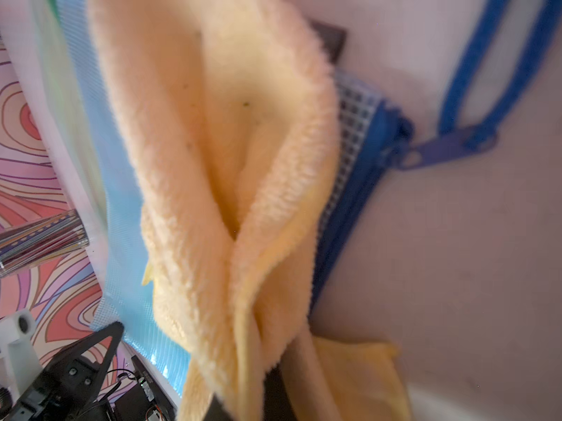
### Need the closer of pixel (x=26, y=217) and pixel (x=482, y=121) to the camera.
pixel (x=482, y=121)

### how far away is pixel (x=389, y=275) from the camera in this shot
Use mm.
~73 millimeters

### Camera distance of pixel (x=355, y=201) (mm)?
~68 millimeters

